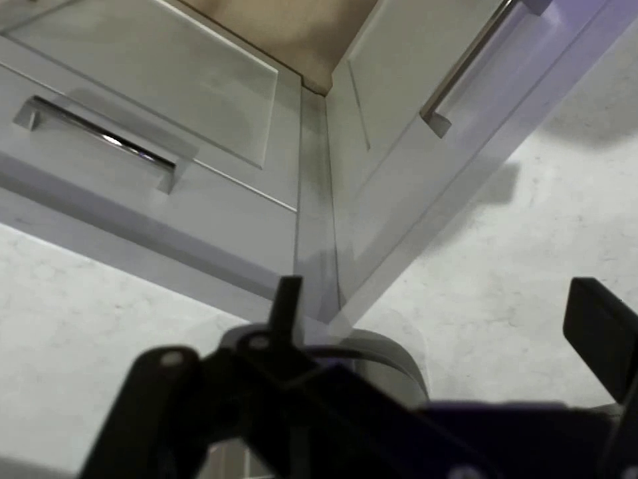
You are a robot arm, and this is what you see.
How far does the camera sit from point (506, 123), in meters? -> The depth is 0.339 meters.
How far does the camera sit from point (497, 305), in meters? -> The depth is 0.401 meters.
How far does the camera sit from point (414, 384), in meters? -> The depth is 0.381 meters.
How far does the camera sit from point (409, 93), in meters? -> The depth is 0.612 meters.
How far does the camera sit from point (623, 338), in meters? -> The depth is 0.124 meters.
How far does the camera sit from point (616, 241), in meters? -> The depth is 0.366 meters.
